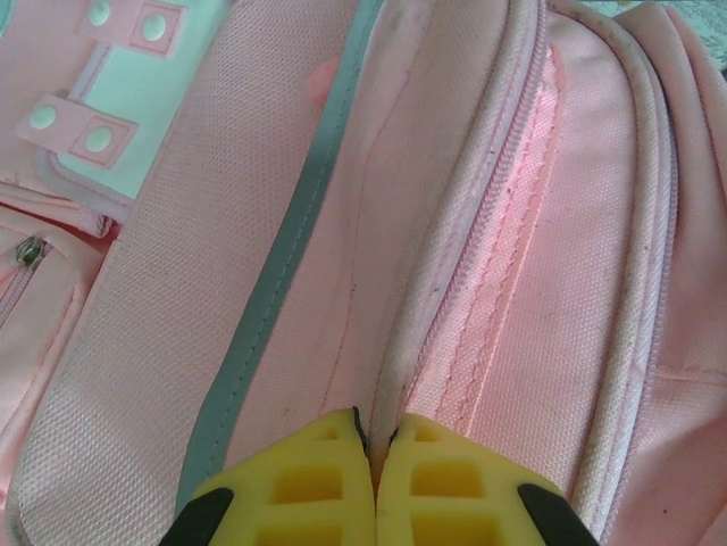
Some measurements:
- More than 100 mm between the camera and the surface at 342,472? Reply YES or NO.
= NO
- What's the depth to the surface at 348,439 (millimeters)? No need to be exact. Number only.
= 77
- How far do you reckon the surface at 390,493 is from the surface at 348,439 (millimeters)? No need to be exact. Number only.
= 18
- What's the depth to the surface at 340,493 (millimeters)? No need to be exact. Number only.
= 70
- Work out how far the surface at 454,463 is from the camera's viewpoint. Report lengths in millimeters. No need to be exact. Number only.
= 70
